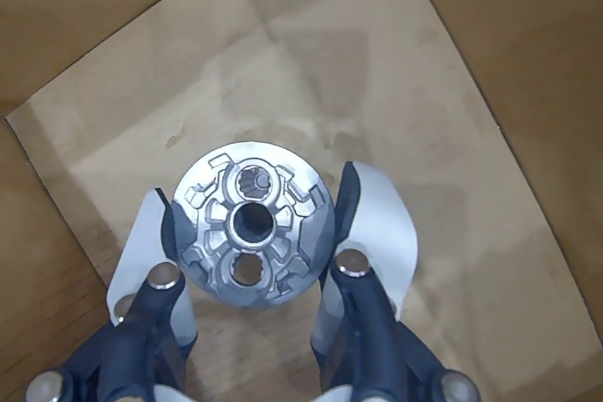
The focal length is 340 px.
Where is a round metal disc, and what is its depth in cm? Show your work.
Position in the image: (254, 198)
Edges: (253, 142), (253, 305)
Apparent size = 305 - 142 = 163 px
True size ≈ 5.3 cm
Distance from the camera = focal length × true size / apparent size = 340 × 5.3 / 163 = 11.1 cm
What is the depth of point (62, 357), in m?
0.139
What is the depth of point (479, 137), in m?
0.157
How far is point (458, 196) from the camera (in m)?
0.160
